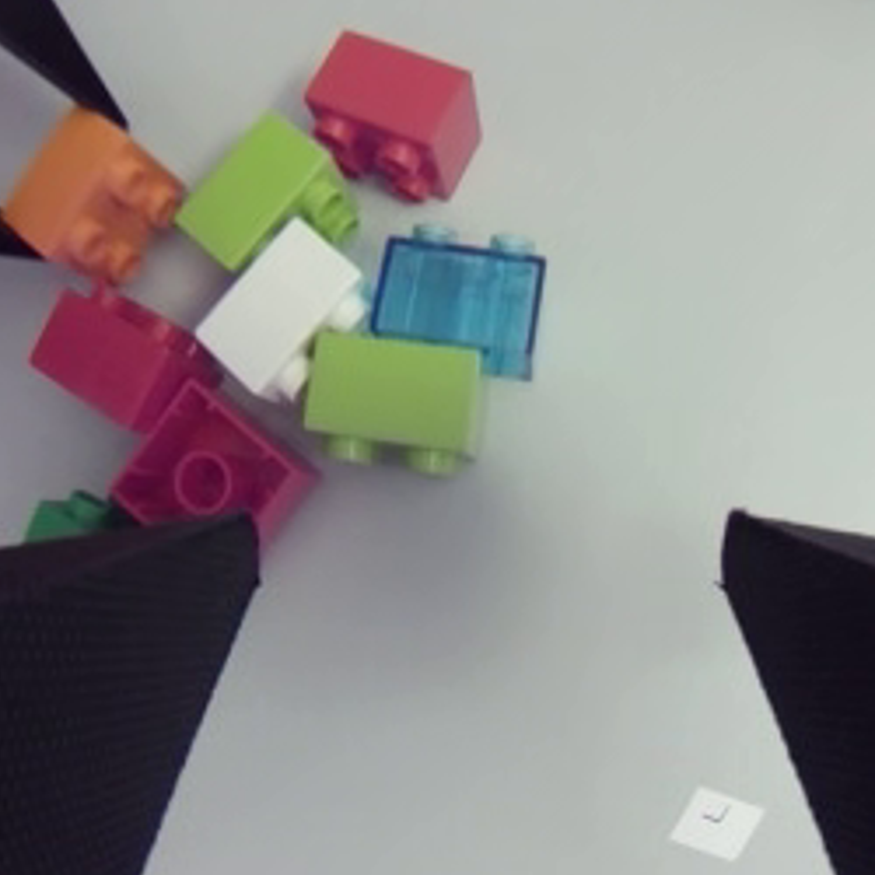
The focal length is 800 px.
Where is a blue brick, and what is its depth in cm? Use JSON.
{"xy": [456, 292], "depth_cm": 15.2}
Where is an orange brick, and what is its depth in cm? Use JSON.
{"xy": [92, 204], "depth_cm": 15.2}
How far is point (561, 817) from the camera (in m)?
0.155
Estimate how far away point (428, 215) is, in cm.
18.7
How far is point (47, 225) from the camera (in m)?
0.149
